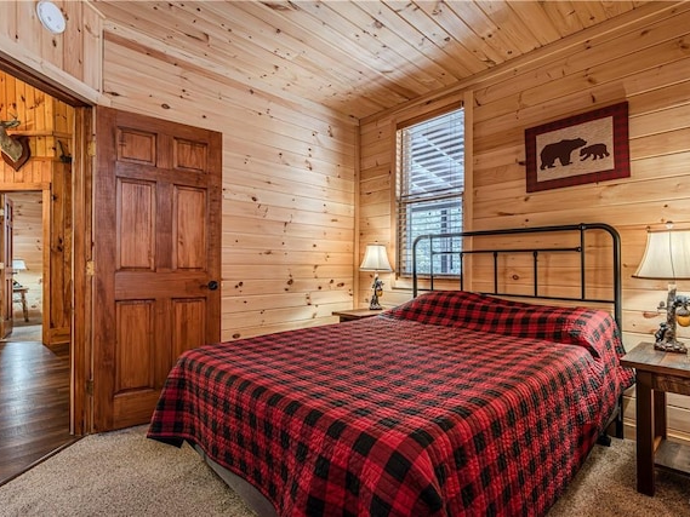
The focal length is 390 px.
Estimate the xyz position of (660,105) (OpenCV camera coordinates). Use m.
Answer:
(1.85, -0.90, 2.25)

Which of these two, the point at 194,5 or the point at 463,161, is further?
the point at 463,161

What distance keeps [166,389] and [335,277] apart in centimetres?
226

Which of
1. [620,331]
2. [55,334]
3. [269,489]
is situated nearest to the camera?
[269,489]

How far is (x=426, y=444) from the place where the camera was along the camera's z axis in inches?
38.6

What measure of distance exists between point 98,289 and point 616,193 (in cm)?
332

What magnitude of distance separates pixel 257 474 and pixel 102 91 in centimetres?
251

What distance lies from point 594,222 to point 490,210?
2.39 feet

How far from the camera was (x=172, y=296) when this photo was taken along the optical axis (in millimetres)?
2760

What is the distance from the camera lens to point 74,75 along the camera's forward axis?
7.67 feet

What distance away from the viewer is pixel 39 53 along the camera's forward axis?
213 cm

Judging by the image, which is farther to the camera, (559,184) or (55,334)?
(55,334)

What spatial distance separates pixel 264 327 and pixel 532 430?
2.44m

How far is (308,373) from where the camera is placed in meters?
1.54

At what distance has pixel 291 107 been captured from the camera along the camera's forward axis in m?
3.55

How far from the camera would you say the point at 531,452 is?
131cm

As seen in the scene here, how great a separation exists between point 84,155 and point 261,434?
7.25ft

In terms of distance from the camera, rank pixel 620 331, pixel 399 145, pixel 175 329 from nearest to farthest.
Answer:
1. pixel 620 331
2. pixel 175 329
3. pixel 399 145

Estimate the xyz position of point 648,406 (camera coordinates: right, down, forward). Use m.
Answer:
(1.38, 0.67, 1.74)

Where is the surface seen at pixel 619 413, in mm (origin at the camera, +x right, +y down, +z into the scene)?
(1641, 928, 2299)

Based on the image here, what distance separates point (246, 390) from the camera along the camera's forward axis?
1.44m

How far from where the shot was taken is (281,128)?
3.49 m

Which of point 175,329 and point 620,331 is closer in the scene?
point 620,331
